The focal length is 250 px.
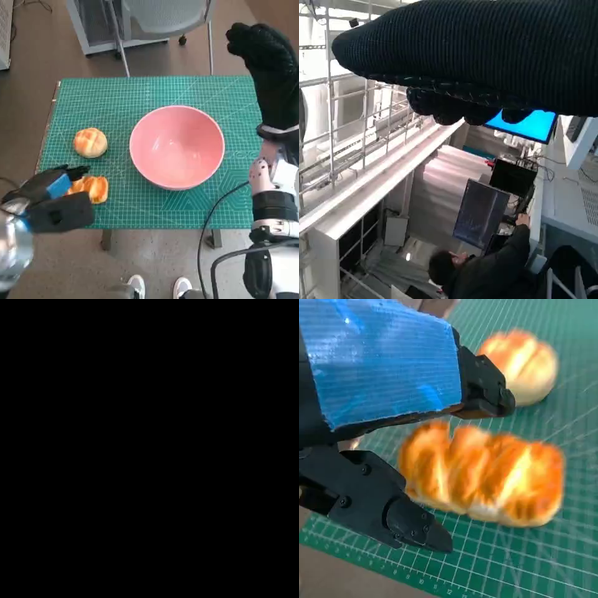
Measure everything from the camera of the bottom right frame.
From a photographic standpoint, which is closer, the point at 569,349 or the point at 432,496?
the point at 432,496

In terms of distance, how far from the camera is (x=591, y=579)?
138 mm

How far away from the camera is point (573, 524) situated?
157mm

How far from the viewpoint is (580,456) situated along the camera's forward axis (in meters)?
0.186

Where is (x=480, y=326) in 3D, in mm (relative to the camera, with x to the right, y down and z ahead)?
(42, -164, 324)

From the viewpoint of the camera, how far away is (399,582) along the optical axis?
0.521 ft

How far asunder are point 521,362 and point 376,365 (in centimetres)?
16.4

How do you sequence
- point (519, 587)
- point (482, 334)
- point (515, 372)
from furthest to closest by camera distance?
point (482, 334), point (515, 372), point (519, 587)

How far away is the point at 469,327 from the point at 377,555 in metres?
0.293

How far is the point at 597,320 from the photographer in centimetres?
29.0

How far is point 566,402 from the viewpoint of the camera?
221 mm

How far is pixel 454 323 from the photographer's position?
1.120 ft

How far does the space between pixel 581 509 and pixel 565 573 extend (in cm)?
4.4

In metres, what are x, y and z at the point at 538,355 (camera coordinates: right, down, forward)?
(0.076, -0.078, 0.201)

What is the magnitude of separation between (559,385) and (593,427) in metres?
0.058

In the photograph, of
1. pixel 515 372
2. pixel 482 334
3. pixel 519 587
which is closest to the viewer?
pixel 519 587

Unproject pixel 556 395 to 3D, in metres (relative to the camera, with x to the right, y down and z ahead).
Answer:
(0.103, -0.050, 0.227)

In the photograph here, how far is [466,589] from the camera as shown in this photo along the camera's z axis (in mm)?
148

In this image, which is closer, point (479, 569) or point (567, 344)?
point (479, 569)

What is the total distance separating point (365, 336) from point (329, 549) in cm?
16.8

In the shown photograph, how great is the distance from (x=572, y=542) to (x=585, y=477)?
50mm

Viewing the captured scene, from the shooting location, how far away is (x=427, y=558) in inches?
6.41

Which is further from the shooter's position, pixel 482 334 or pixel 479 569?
pixel 482 334
